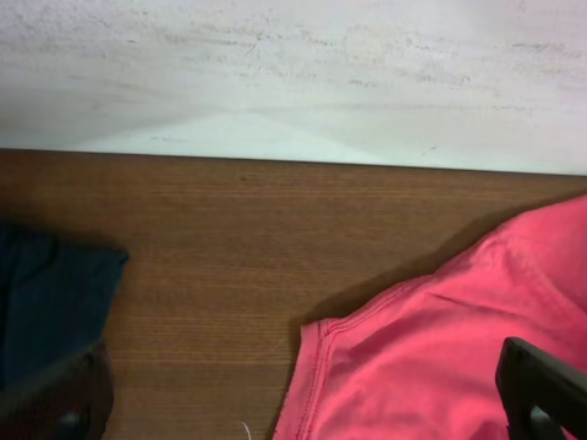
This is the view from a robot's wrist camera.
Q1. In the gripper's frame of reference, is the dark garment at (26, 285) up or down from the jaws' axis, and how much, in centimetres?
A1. 5.6 centimetres down.

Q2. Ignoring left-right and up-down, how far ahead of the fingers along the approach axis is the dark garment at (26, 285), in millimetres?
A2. 109 millimetres.

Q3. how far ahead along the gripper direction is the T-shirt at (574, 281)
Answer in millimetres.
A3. 191 millimetres.

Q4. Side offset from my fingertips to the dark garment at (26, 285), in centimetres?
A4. 15.6 centimetres to the left.

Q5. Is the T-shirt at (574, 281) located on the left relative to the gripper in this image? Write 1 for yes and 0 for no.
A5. 0

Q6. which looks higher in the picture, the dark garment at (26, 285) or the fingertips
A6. The dark garment at (26, 285).

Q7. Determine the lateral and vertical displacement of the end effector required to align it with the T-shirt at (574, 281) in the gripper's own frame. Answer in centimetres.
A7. 21.3 centimetres to the right / 11.0 centimetres down.

